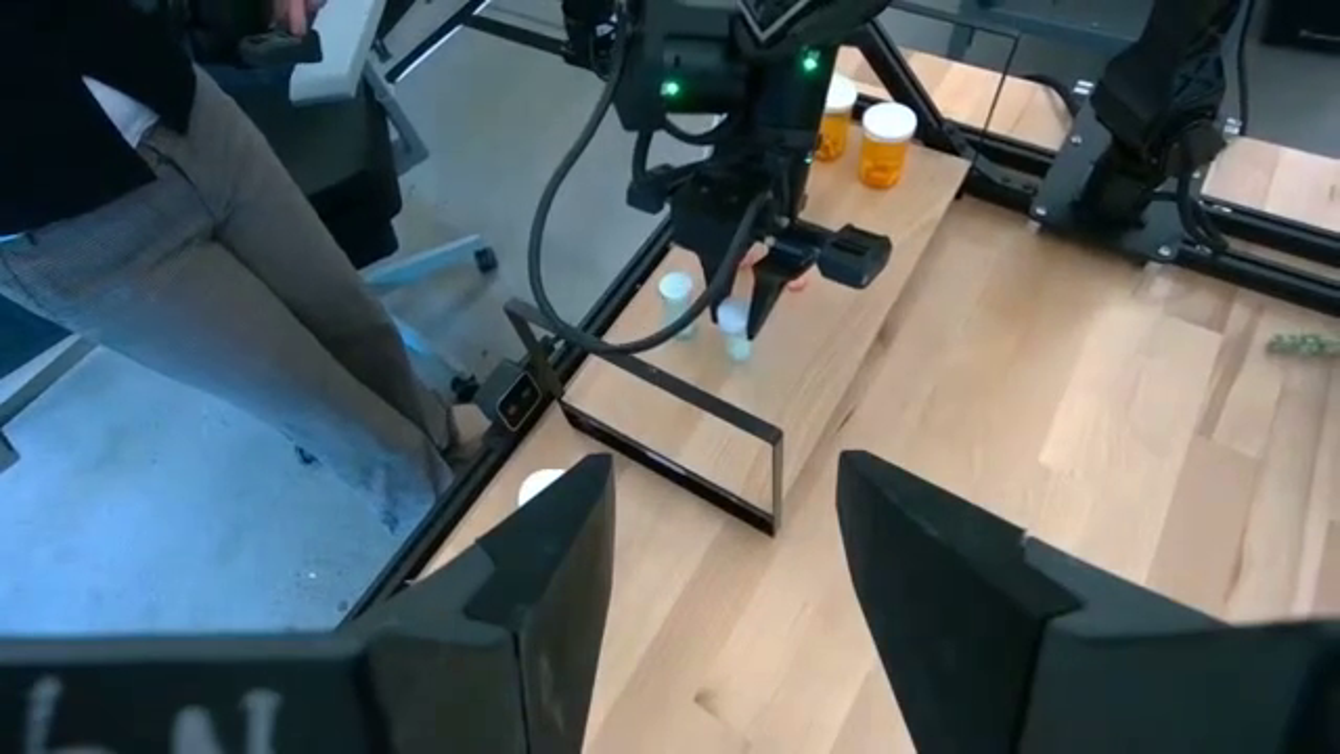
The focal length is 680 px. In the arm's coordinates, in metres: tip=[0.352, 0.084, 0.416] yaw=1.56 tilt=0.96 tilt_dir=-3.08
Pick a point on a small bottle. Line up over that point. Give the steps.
Small bottle: at (677, 283)
Going straight down, the gripper lands at: (750, 742)
Error right in the image ≈ -0.036 m
Error up in the image ≈ 0.307 m
Image right, in the arm's axes = (cos(yaw), sin(yaw)) = (cos(1.56), sin(1.56)) = (0.011, 1.000)
Image up, in the arm's axes = (-sin(yaw), cos(yaw)) = (-1.000, 0.011)
Move = error right × image right + error up × image up = -0.036 × (0.011, 1.000) + 0.307 × (-1.000, 0.011) = (-0.307, -0.033) m
Target = tip + move = (0.352, 0.084) + (-0.307, -0.033) = (0.045, 0.051) m
Distance to move = √((-0.307)² + (-0.033)²) = 0.309 m
Lined up before the move (within 0.02 m)? 0.309 ≥ 0.02, so no
